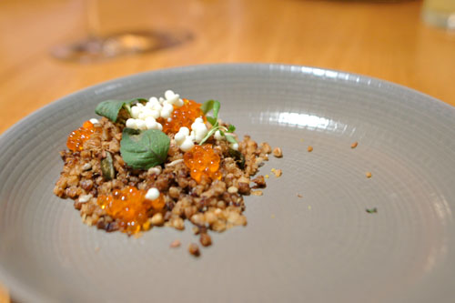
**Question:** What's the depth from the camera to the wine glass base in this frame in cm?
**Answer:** 35.2 cm

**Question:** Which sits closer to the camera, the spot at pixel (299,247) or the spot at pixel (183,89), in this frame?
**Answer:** the spot at pixel (299,247)

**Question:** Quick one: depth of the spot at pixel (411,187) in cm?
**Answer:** 19.8 cm

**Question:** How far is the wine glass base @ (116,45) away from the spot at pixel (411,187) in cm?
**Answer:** 20.8 cm

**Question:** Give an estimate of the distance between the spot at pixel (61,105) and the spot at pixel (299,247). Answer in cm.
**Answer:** 10.3 cm

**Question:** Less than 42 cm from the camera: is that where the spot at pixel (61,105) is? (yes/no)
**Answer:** yes

